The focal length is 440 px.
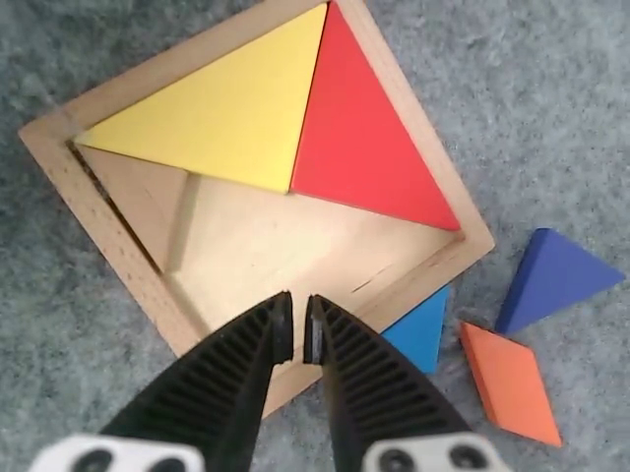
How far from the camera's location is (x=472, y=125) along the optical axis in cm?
18.5

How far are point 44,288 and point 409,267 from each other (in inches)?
5.06

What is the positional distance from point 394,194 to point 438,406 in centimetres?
9.3

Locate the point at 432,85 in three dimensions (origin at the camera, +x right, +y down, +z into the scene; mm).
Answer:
(44, -61, 180)

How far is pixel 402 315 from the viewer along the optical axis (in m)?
0.17

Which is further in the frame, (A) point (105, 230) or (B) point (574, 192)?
(B) point (574, 192)

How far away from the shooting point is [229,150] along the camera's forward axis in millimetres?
150

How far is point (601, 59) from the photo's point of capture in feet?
0.66

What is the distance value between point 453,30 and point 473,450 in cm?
16.4

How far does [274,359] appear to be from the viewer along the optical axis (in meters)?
0.12

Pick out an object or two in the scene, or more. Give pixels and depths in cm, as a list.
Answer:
- yellow triangle (221,112): 14.9 cm
- orange parallelogram (507,382): 18.1 cm
- dark blue triangle (550,278): 18.6 cm
- wood-coloured triangle (143,197): 14.8 cm
- tray (109,247): 14.3 cm
- red triangle (359,151): 16.2 cm

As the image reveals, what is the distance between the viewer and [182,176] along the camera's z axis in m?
0.15

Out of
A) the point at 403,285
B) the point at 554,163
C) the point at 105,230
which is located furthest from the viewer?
the point at 554,163

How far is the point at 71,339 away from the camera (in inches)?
5.83

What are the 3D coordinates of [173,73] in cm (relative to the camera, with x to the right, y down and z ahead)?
(-5.0, -5.4, 14.8)

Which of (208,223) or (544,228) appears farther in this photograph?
(544,228)

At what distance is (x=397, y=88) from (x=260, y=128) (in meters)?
0.06

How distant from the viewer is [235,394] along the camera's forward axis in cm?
8.9
